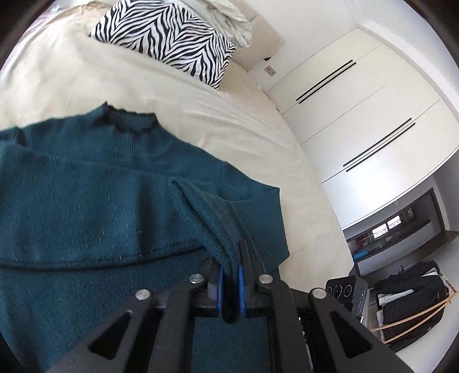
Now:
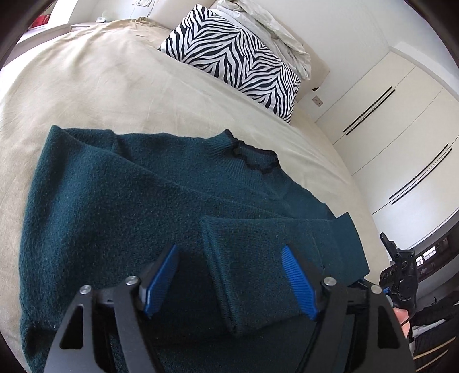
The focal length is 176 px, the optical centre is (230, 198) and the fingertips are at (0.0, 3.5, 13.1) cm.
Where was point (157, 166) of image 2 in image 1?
[40, 145]
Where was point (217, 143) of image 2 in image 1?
[91, 115]
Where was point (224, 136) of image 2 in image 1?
[100, 108]
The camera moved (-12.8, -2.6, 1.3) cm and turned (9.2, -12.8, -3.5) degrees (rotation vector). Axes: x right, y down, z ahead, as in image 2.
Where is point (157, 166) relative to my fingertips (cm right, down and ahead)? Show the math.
Same point in image 1: (40, 145)
Lens distortion: too large to triangulate
Estimated depth ≈ 14.7 cm
Right of the camera ≈ -6.5 cm
Down from the camera ≈ -2.9 cm
From the fingertips = (right, down, depth) − fingertips = (-6.5, -2.9, 14.7) − (0.0, 3.5, 13.1) = (-6.5, -6.4, 1.6) cm
Would the fingertips close on that exact spot? no
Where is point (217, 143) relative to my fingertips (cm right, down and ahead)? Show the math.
Same point in image 1: (91, 115)
Lens distortion: too large to triangulate
Estimated depth ≈ 21.0 cm
Right of the camera ≈ -1.6 cm
Down from the camera ≈ -6.8 cm
From the fingertips = (right, down, depth) − fingertips = (-1.6, -6.8, 21.0) − (0.0, 3.5, 13.1) = (-1.6, -10.3, 7.9) cm
Would the fingertips close on that exact spot? no
